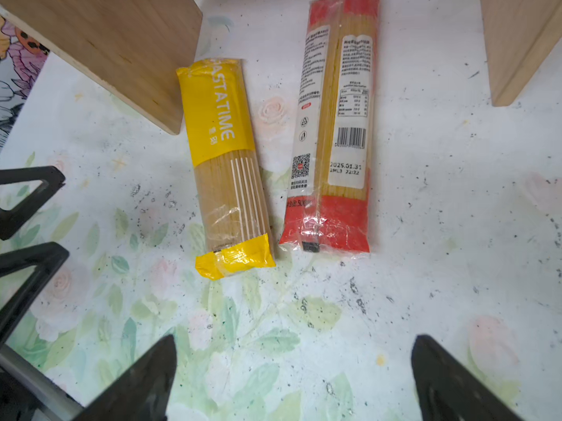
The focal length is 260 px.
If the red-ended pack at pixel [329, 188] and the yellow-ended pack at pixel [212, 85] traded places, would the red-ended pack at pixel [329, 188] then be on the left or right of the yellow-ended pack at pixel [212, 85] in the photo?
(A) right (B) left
B
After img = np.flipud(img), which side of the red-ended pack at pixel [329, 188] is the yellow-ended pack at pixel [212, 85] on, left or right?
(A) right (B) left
B
